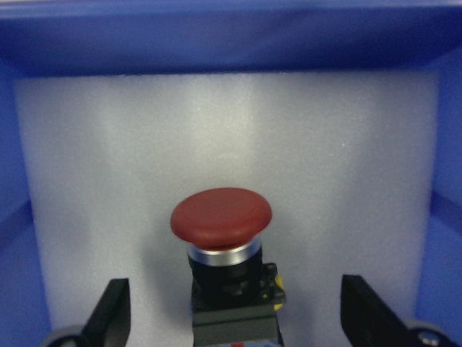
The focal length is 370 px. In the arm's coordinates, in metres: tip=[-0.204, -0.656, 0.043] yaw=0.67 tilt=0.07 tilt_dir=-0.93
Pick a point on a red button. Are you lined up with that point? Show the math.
Red button: at (220, 219)
Going straight down, the gripper lands at: (233, 288)
Gap right in the image ≈ -0.005 m
Gap up in the image ≈ 0.037 m
Image right, in the arm's axes = (cos(yaw), sin(yaw)) = (cos(0.67), sin(0.67)) = (0.784, 0.621)
Image up, in the arm's axes = (-sin(yaw), cos(yaw)) = (-0.621, 0.784)
Move = gap right × image right + gap up × image up = -0.005 × (0.784, 0.621) + 0.037 × (-0.621, 0.784) = (-0.027, 0.026) m
Target = tip + move = (-0.204, -0.656) + (-0.027, 0.026) = (-0.231, -0.630) m
Distance to move = √((-0.027)² + 0.026²) = 0.037 m
Lined up (within 0.02 m)? 0.037 ≥ 0.02, so no
